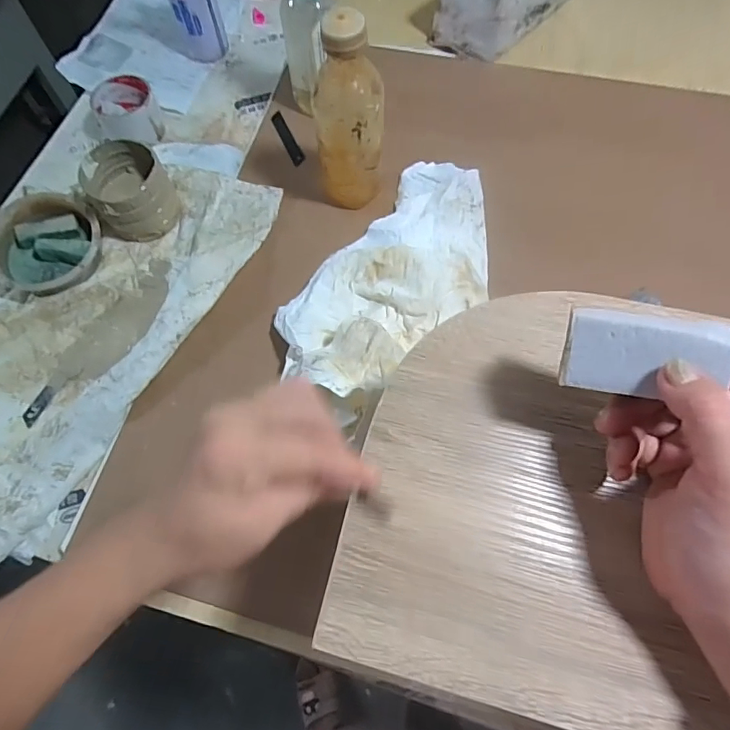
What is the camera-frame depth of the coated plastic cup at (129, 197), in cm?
58.4
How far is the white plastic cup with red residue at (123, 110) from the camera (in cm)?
66.5
